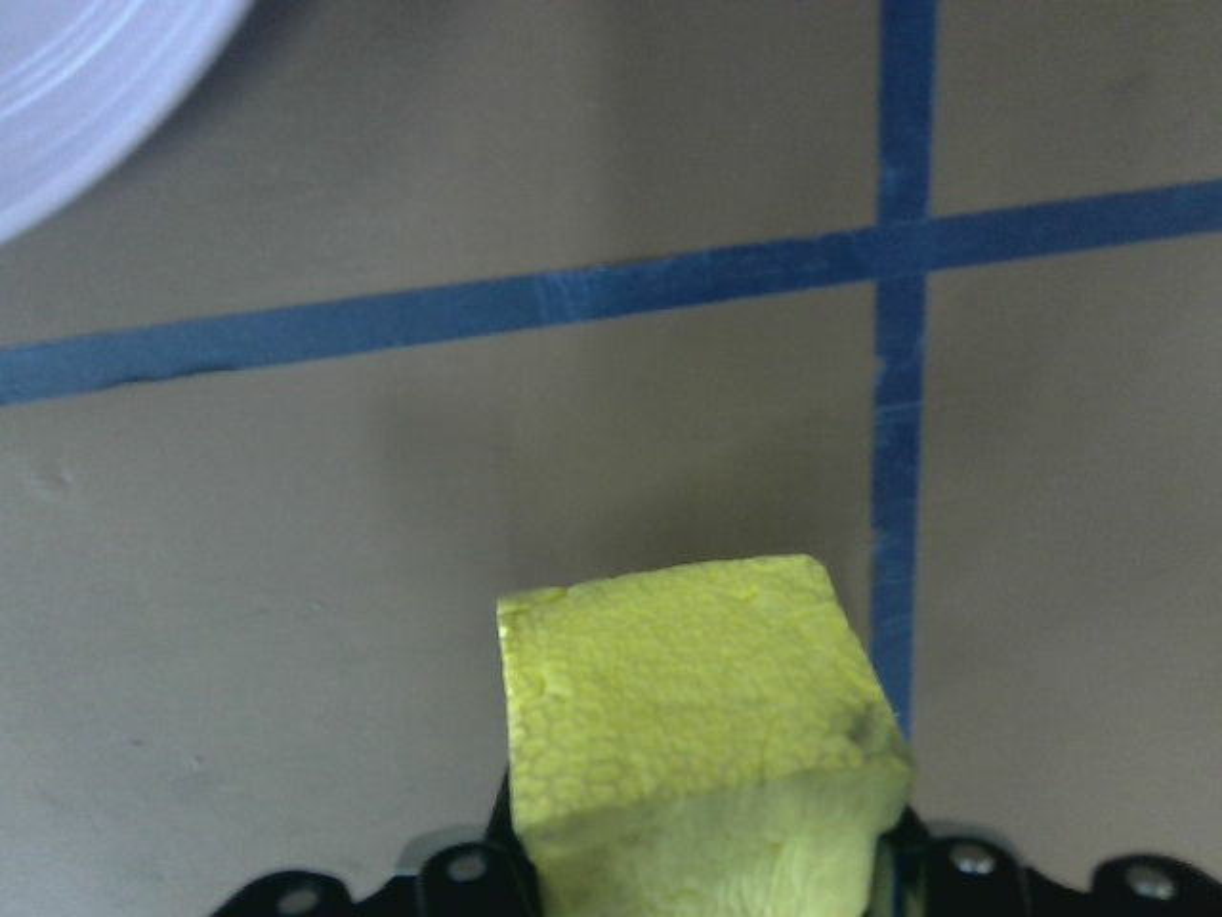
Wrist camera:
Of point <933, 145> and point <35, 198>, point <35, 198> is higher.
